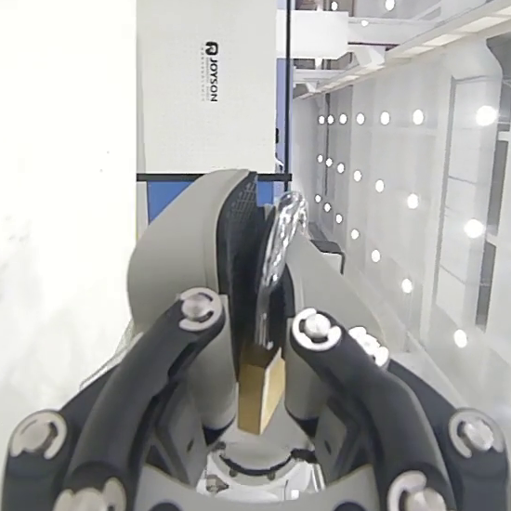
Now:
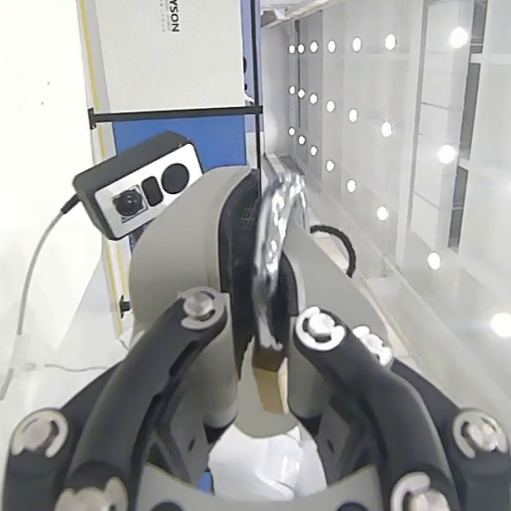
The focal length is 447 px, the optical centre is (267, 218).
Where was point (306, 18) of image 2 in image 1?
[336, 91]
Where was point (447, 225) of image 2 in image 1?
[474, 301]
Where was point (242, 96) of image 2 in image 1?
[273, 163]
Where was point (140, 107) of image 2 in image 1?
[177, 169]
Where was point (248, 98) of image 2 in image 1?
[278, 166]
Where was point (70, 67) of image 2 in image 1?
[127, 137]
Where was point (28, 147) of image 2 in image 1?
[88, 210]
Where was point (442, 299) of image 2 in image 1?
[469, 379]
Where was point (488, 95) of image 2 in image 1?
out of view
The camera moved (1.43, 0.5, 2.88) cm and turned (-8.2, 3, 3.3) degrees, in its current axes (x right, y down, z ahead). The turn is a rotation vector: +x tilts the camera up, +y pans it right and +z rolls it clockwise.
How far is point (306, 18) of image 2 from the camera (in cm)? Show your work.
In image 1: (336, 91)
Lens distortion: small
Corrected for the turn = (336, 91) rotated by (8.2, -3, -3.3) degrees = (306, 16)
Disparity in y = 16 - 18 = -2 px, too small to triangulate
Depth ≈ 1134.7 cm
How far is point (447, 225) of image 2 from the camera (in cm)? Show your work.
In image 1: (474, 301)
Lens distortion: small
Corrected for the turn = (474, 301) rotated by (8.2, -3, -3.3) degrees = (446, 224)
Disparity in x = 446 - 447 = -1 px, too small to triangulate
Depth ≈ 847.8 cm
